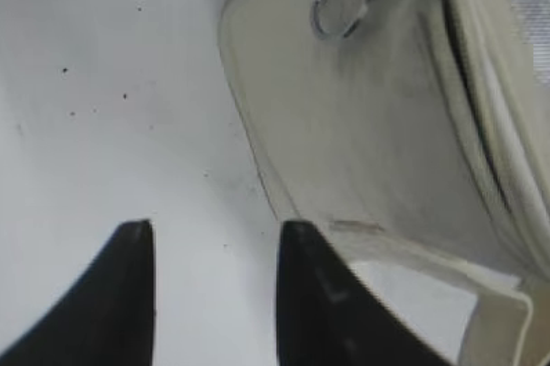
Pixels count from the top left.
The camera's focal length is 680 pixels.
- tool tip to the zipper at (456, 42): 11.0cm
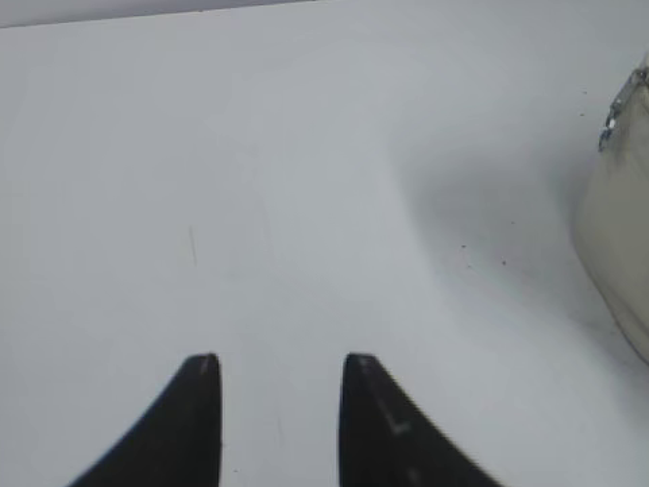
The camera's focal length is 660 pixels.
- tool tip to the bag at (648, 220): 31.3cm
